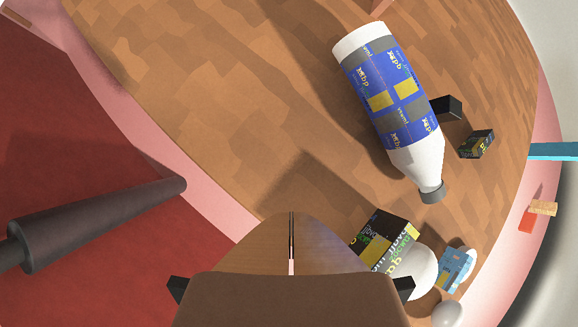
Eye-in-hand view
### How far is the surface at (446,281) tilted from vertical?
0 deg

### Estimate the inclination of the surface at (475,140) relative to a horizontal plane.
90 deg

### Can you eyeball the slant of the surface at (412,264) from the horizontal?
52 deg

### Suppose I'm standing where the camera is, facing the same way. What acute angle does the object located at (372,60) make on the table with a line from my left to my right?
60 deg

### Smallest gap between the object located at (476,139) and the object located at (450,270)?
12.5 cm

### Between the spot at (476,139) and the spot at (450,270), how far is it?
18.1 cm

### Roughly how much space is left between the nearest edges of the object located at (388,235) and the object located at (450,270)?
12.8 cm

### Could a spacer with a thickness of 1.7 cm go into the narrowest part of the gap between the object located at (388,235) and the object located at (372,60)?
yep

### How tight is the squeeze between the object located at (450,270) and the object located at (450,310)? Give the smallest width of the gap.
4.2 cm

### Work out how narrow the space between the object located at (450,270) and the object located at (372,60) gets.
11.2 cm

